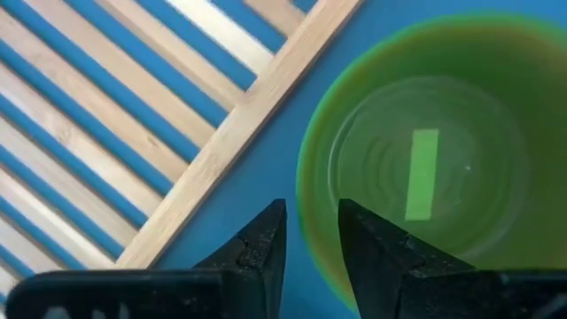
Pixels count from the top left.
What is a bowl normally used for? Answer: A bowl is normally used for holding or serving food.
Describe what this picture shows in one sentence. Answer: A black gripper is at the rim of a green bowl with a light green strip inside it, next to a light wooden slatted rack on a blue surface.
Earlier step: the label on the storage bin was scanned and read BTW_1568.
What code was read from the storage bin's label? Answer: BTW_1568
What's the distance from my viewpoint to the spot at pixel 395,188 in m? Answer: 0.144 meters
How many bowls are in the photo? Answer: One bowl
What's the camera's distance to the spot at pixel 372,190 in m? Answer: 0.145 meters
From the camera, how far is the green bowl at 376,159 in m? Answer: 0.143 meters
